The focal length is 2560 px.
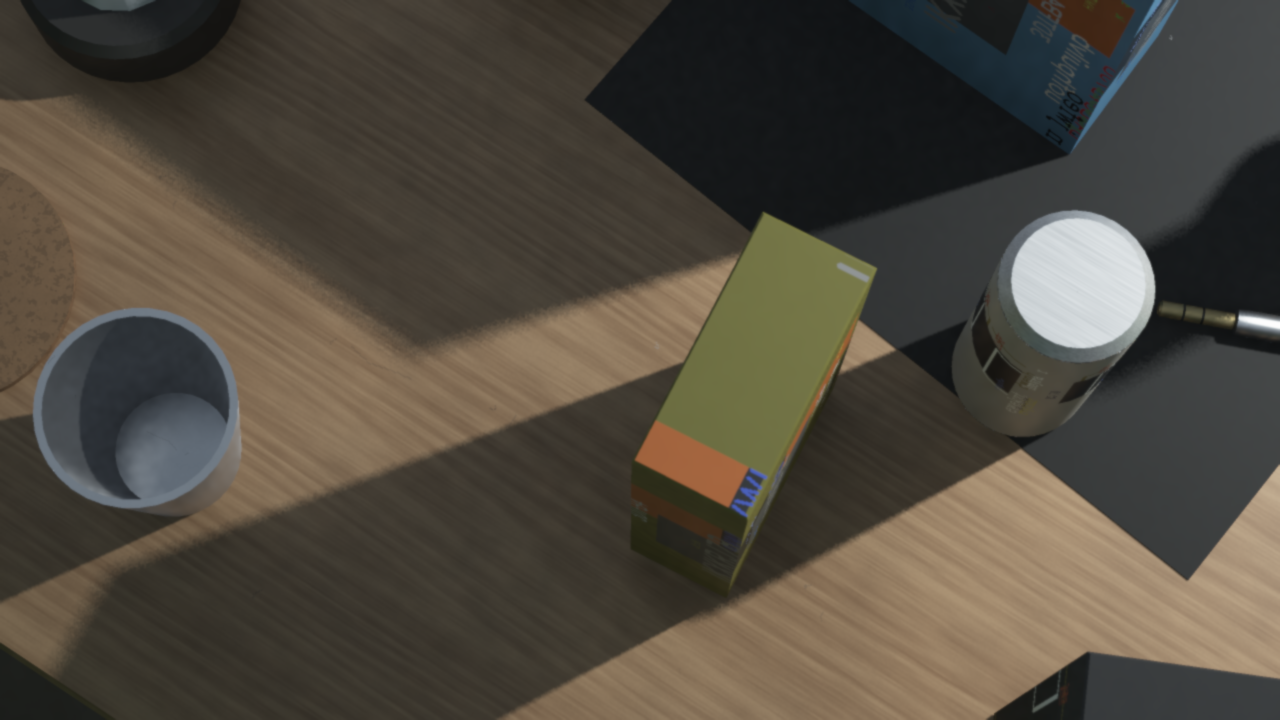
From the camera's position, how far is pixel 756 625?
96.7cm

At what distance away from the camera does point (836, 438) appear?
3.227ft

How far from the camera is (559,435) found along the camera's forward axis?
98.3 cm

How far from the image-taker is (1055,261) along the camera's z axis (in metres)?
0.86

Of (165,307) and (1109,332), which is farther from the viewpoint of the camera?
(165,307)

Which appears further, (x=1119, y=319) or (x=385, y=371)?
(x=385, y=371)

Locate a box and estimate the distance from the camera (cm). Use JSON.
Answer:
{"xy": [744, 403], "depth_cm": 80.4}

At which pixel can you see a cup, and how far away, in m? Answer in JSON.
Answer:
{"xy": [140, 413], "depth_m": 0.980}

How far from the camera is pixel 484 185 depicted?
3.300 feet

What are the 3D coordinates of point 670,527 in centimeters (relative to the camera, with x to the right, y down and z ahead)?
(1.0, 5.8, 88.0)

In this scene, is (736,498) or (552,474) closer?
(736,498)

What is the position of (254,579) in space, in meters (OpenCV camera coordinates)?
(-0.146, 0.083, 0.970)

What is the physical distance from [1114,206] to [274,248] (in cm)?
32.9

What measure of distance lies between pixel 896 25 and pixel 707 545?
9.85 inches

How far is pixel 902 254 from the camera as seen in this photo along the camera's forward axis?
1.00 metres

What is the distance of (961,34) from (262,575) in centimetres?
33.6

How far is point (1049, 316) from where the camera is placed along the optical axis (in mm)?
856

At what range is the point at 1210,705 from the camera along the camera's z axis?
2.494ft

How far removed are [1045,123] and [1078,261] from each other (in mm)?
150
